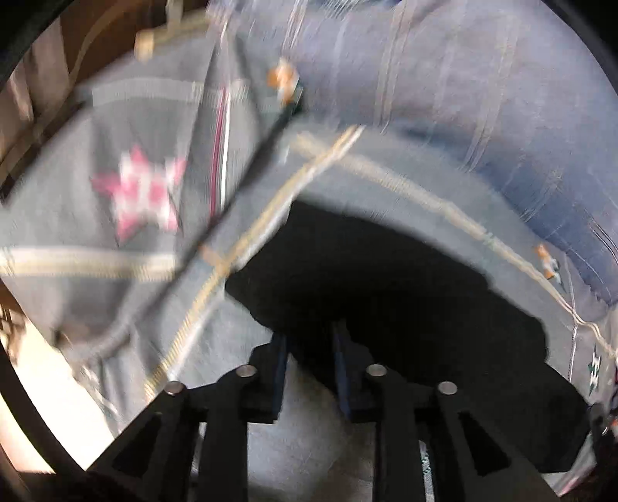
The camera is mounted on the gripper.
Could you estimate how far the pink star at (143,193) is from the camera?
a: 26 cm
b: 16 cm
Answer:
b
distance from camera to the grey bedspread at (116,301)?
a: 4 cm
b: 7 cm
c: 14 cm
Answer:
c
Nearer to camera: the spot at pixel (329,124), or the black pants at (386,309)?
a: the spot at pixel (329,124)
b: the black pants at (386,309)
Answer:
b
